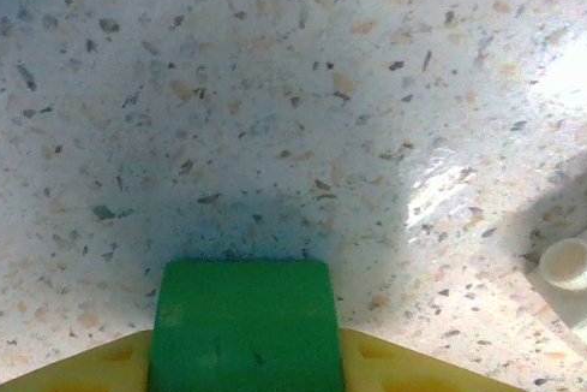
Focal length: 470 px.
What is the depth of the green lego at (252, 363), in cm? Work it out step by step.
Real size ≈ 3.1 cm
Edges: (150, 363), (341, 363)
Size in the image = 341 - 150 = 191 px
Depth = focal length * real size / size in the image = 470 * 3.1 / 191 = 7.6 cm
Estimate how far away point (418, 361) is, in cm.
7.5
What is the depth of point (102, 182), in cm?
8.9
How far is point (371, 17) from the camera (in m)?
0.075
